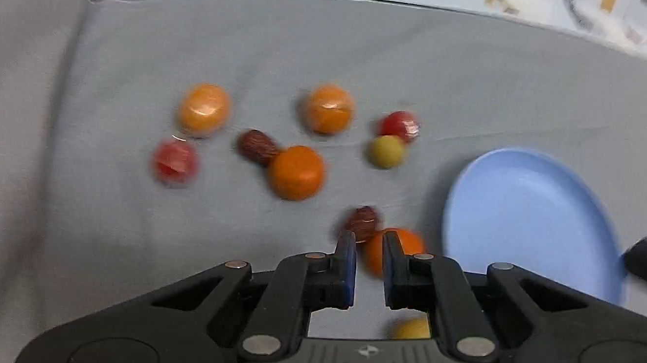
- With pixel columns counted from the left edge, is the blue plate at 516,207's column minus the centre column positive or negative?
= positive
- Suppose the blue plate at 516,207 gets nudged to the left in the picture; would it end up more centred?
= yes
